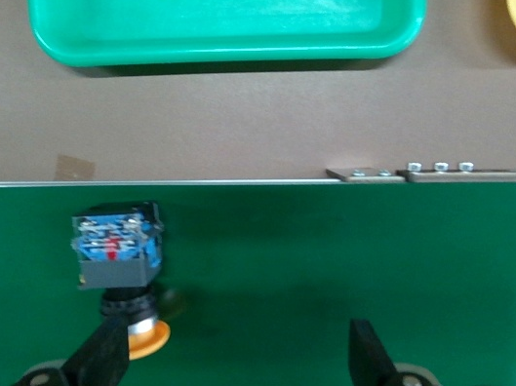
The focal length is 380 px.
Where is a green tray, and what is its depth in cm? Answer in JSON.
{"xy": [102, 9], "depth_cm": 26.4}
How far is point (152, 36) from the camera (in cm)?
26.4
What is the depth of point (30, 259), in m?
0.218
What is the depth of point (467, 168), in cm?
26.7
